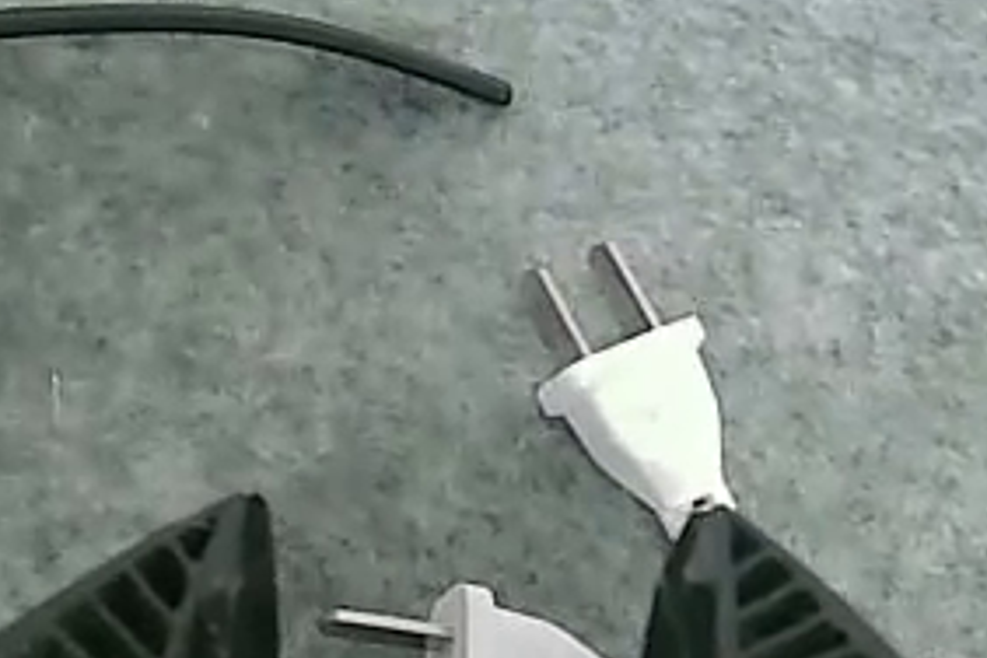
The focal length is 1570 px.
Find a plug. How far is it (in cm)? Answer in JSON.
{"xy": [638, 407], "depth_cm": 21.9}
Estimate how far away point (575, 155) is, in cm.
25.5
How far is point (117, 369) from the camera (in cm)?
20.8
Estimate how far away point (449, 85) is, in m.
0.252
